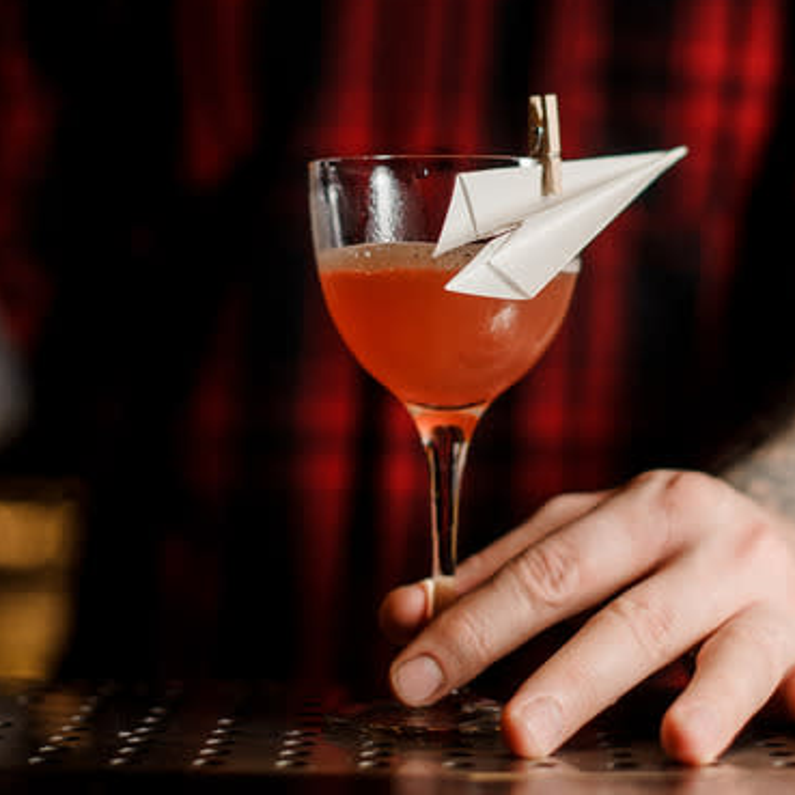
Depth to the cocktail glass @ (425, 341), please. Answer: 66.6 cm
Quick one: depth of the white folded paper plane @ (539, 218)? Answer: 62.3 cm
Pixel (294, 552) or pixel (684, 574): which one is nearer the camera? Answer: Pixel (684, 574)
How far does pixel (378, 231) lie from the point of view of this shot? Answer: 65.8 cm
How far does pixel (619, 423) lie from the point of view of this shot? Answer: 99.5 cm
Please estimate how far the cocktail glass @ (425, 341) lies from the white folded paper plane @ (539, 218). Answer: 6.0 cm
